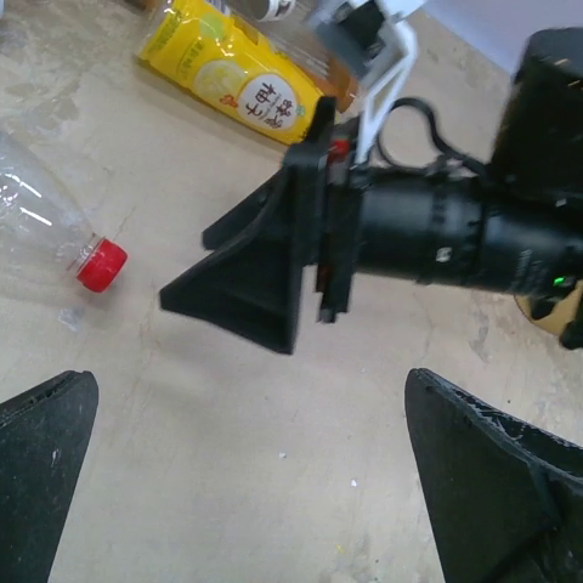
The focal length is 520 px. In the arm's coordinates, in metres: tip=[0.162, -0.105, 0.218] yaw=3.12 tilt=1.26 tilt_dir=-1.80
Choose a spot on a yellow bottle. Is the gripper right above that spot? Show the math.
Yellow bottle: pixel (208, 51)
Going straight down, the gripper lands at: (71, 438)
Offset right in the image ≈ 0.045 m
Offset up in the image ≈ 0.275 m
Image right, in the arm's axes = (cos(yaw), sin(yaw)) = (cos(3.12), sin(3.12)) = (-1.000, 0.022)
Image up, in the arm's axes = (-sin(yaw), cos(yaw)) = (-0.022, -1.000)
Move = offset right * image right + offset up * image up = 0.045 * (-1.000, 0.022) + 0.275 * (-0.022, -1.000) = (-0.051, -0.274) m
New position = tip + move = (0.162, -0.105) + (-0.051, -0.274) = (0.111, -0.379) m
Distance to move = sqrt((-0.051)^2 + (-0.274)^2) = 0.279 m
Lined up (within 0.02 m)? 0.279 >= 0.02, so no
